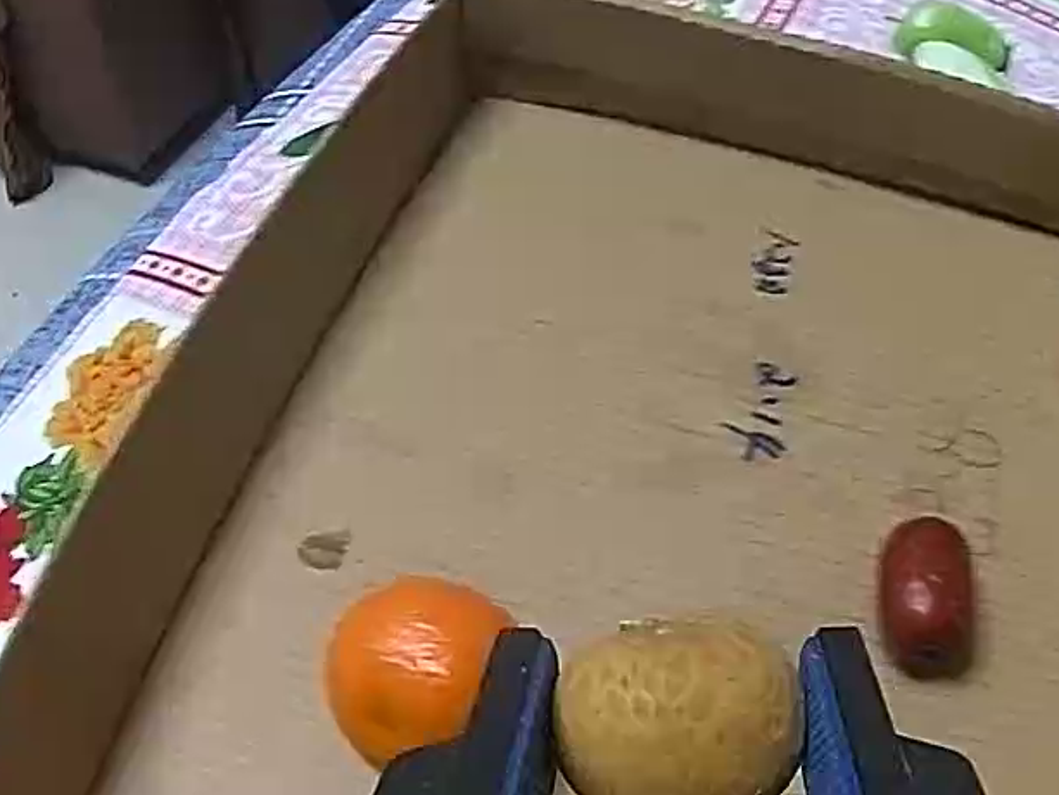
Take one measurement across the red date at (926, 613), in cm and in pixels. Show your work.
True size ~ 3.1 cm
Opposite edges: (926, 517), (926, 676)
Size in the image = 676 - 517 = 159 px
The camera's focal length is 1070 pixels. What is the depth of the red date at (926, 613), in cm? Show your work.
Distance from the camera = focal length * true size / size in the image = 1070 * 3.1 / 159 = 20.9 cm
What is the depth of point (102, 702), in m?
0.174
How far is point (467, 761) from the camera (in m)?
0.096
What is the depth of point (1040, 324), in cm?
26.6
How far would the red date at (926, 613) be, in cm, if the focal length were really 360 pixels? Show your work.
Distance from the camera = focal length * true size / size in the image = 360 * 3.1 / 159 = 7.0 cm
